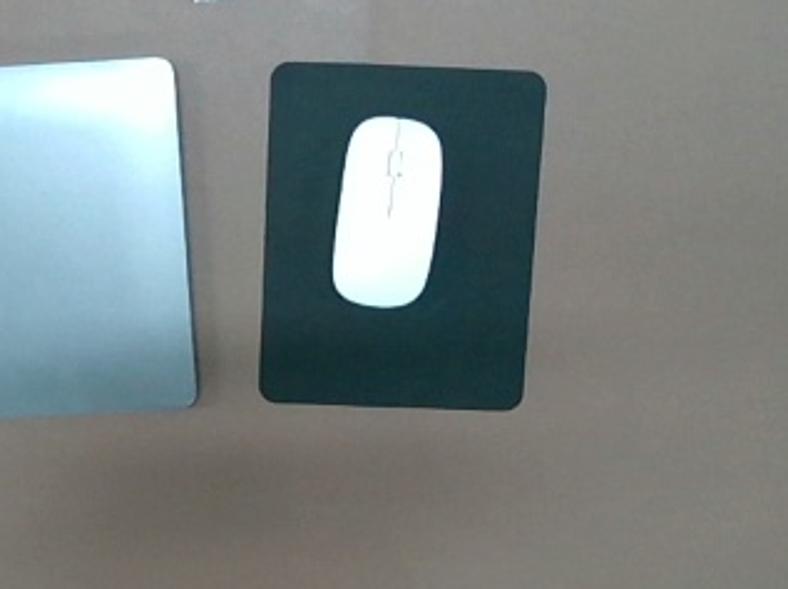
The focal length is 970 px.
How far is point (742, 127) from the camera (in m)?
0.572
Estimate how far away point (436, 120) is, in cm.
57.2
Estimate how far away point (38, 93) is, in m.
0.558
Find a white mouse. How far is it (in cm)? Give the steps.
Position in the image: (391, 187)
Endpoints: (377, 307), (399, 117)
Span in the image = √((399 − 377)² + (307 − 117)²) = 191 px
True span ≈ 11.5 cm
Distance = focal length × true span / span in the image = 970 × 11.5 / 191 = 58.4 cm
